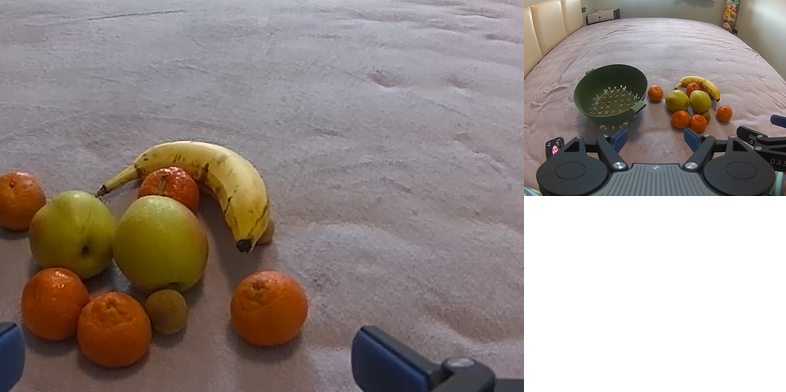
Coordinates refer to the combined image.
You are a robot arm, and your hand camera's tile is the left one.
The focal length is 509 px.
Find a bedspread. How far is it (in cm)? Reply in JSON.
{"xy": [400, 78], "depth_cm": 55.9}
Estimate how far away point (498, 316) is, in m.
0.306
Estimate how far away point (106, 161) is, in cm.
45.3
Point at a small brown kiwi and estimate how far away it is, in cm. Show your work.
Position in the image: (167, 310)
Edges: (159, 291), (177, 332)
Apparent size = √((177 - 159)² + (332 - 291)²) = 45 px
Real size ≈ 2.8 cm
Distance from the camera = focal length × real size / apparent size = 509 × 2.8 / 45 = 31.7 cm
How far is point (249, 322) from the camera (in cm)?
29.5
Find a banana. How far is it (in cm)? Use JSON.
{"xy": [231, 180], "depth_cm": 36.3}
